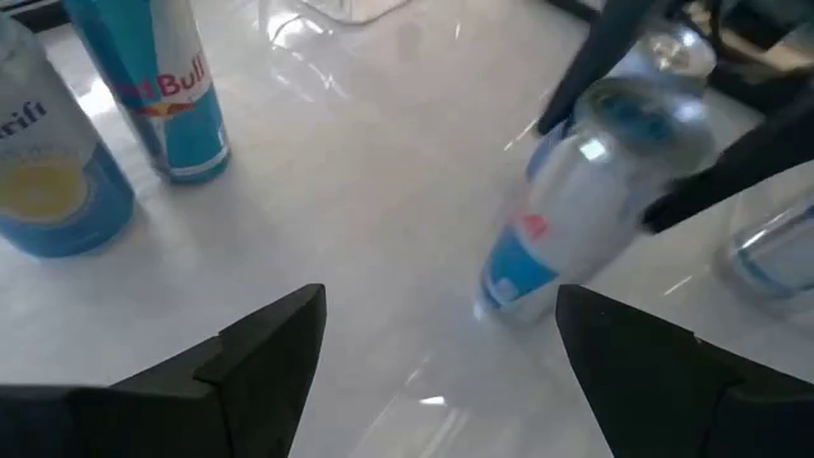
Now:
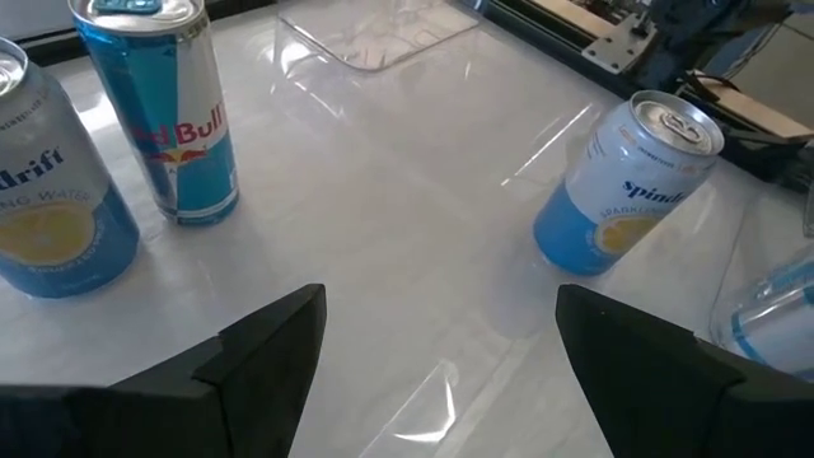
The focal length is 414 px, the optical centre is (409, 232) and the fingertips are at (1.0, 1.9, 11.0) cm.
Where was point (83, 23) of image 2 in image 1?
out of view
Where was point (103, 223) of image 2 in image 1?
[95, 180]
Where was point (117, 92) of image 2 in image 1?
[94, 43]
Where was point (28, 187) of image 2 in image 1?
[15, 140]
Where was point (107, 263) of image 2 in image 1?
[103, 222]
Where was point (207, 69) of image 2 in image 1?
[182, 14]
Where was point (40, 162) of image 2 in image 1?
[23, 114]
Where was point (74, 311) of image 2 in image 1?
[73, 271]
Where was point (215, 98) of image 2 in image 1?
[194, 46]
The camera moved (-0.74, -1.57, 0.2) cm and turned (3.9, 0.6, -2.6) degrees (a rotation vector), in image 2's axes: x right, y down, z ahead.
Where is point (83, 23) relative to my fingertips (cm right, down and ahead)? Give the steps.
Same point in image 1: out of view, so can't triangulate
Depth: about 16.8 cm
Right of the camera: about -13.5 cm
Down from the camera: about -8.6 cm
Offset = (right, down, depth) - fingertips = (-13.5, -8.6, 16.8) - (1.0, 1.9, 11.0) = (-14.5, -10.5, 5.8) cm
Is that point where the fingertips would close? no
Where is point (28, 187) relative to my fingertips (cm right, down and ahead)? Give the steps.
Same point in image 1: (15, 140)
Lens distortion: small
Corrected for the turn = (15, 140) rotated by (-3.9, -0.6, 2.6) degrees = (16, 151)
Shift in y = 151 - 187 = -36 px
Pixels from centre = 151 - 232 = -81 px
Depth = (focal length * move down - pixels from centre * move ahead) / shift = (414 * (-1.57) - (-81) * 0.2) / (-36) = (-649.98 - (-16.2)) / (-36) = -633.78 / (-36) = 17.6 cm
Right of the camera: about -16.5 cm
Down from the camera: about -1.9 cm
Offset = (right, down, depth) - fingertips = (-16.5, -1.9, 17.6) - (1.0, 1.9, 11.0) = (-17.5, -3.8, 6.6) cm
Is that point where the fingertips would close? no
